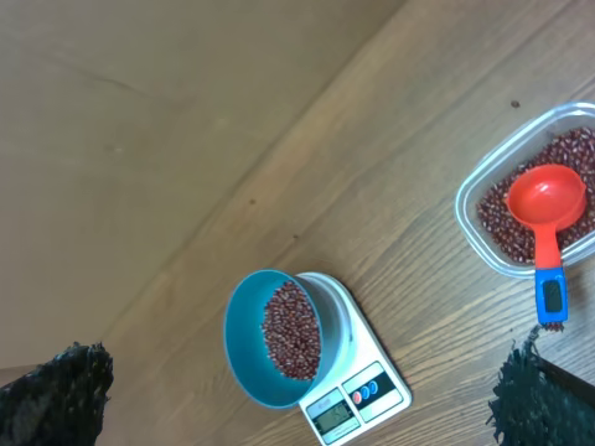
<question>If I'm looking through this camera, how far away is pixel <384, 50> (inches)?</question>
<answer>21.8 in</answer>
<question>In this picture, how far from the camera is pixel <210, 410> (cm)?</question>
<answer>71.0 cm</answer>
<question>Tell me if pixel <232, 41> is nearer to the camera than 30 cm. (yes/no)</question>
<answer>no</answer>
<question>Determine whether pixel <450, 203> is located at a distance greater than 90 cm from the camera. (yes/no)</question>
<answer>no</answer>
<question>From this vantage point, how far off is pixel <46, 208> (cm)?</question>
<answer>58.0 cm</answer>
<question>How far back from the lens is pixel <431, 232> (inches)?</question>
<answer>19.2 in</answer>
